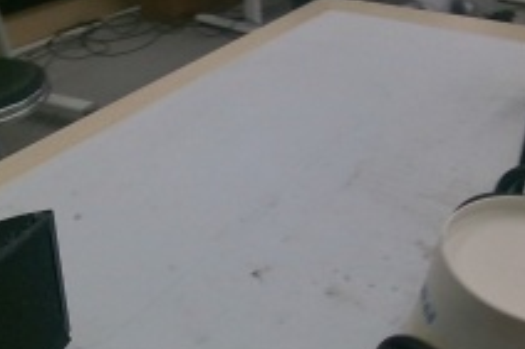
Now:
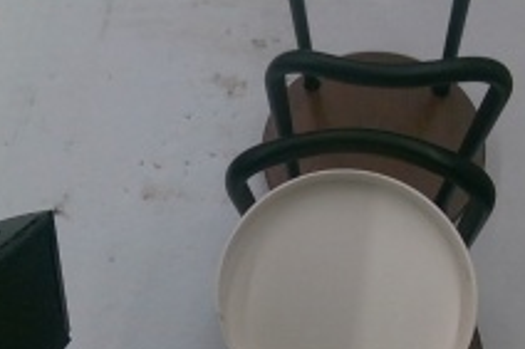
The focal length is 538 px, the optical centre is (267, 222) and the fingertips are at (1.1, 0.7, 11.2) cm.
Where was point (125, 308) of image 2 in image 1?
out of view
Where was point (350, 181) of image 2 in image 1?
out of view
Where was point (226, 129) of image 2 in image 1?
[413, 277]
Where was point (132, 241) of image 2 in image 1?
[303, 317]
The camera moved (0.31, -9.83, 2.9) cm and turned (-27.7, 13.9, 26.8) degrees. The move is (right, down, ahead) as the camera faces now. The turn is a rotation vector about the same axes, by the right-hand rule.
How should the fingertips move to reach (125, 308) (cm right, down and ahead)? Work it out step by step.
Same point in image 1: out of view, so can't triangulate
Estimated depth ≈ 25.8 cm
Right of the camera = (x - centre x) · depth / focal length = (125 - 267) · 25.8 / 538 = -6.8 cm
Down from the camera = (y - centre y) · depth / focal length = (308 - 222) · 25.8 / 538 = 4.1 cm
From the fingertips = (right, down, depth) - fingertips = (-6.8, 4.1, 25.8) - (1.1, 0.7, 11.2) = (-7.9, 3.4, 14.6) cm
If I closed now, would that point be between the fingertips? no
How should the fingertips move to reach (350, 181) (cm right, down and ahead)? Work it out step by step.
Same point in image 1: out of view, so can't triangulate
Estimated depth ≈ 12.0 cm
Right of the camera = (x - centre x) · depth / focal length = (350 - 267) · 12.0 / 538 = 1.9 cm
Down from the camera = (y - centre y) · depth / focal length = (181 - 222) · 12.0 / 538 = -0.9 cm
From the fingertips = (right, down, depth) - fingertips = (1.9, -0.9, 12.0) - (1.1, 0.7, 11.2) = (0.8, -1.6, 0.8) cm
If I closed now, would that point be between the fingertips? maybe
